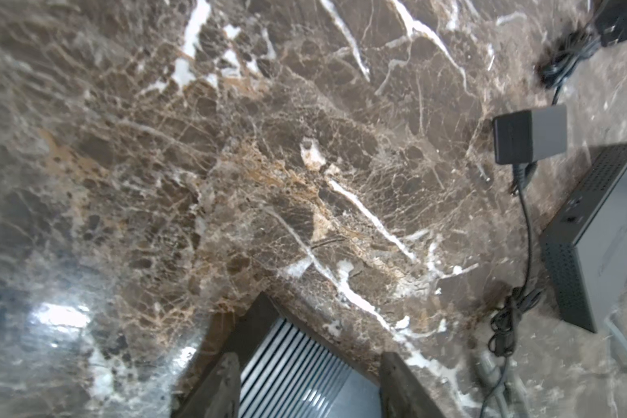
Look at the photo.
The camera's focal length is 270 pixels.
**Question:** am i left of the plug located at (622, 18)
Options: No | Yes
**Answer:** Yes

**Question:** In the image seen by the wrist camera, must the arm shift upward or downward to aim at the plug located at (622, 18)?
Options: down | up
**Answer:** up

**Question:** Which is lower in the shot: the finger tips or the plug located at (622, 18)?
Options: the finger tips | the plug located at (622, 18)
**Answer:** the finger tips

